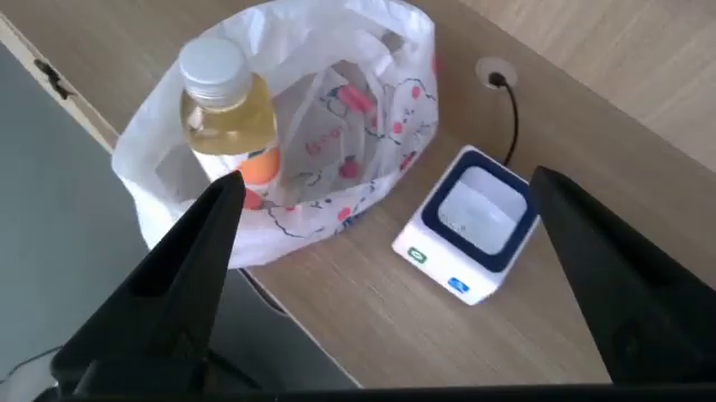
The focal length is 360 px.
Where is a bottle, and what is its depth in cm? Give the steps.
Position in the image: (227, 106)
Endpoints: (181, 117), (272, 105)
Size in the image = √((272 − 181)² + (117 − 105)²) = 92 px
True size ≈ 5.9 cm
Distance from the camera = focal length × true size ÷ size in the image = 360 × 5.9 ÷ 92 = 23.1 cm
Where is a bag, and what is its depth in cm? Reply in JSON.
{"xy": [339, 54], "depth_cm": 42.1}
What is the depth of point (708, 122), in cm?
41.4
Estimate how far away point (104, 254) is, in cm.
99.4
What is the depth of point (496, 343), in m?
0.335
